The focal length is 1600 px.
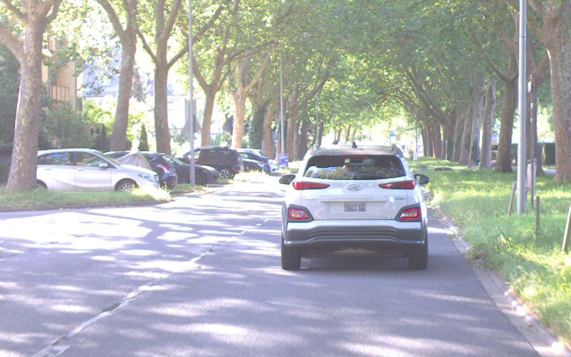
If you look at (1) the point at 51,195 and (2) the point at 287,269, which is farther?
(1) the point at 51,195

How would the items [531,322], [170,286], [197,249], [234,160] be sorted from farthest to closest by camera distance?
[234,160], [197,249], [170,286], [531,322]

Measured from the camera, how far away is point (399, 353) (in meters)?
11.7

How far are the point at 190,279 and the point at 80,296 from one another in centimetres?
204

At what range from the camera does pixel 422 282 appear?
59.8 ft

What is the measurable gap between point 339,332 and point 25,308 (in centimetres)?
357

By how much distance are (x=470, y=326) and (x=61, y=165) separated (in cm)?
3582

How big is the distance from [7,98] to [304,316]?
42.1 meters

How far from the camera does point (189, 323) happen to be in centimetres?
1365

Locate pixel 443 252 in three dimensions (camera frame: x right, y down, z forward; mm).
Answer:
(2229, 1045, 22621)

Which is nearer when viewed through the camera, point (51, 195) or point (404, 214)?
point (404, 214)

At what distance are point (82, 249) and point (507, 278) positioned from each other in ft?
24.5

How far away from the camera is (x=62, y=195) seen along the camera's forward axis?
41263mm

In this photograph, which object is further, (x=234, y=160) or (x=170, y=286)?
(x=234, y=160)

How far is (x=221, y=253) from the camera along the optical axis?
2256 centimetres

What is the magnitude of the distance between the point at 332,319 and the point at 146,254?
876 cm

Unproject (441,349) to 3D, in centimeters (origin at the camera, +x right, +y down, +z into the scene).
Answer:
(115, 125, 1185)

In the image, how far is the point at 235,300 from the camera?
1566 cm

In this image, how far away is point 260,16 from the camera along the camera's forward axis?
76.9 meters

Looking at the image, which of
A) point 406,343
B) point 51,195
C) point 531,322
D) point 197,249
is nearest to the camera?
point 406,343

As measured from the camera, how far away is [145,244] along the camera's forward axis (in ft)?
80.8

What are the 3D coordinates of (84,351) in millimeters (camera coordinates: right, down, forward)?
(-1464, 1250, 11759)

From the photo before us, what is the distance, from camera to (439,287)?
16.9 meters
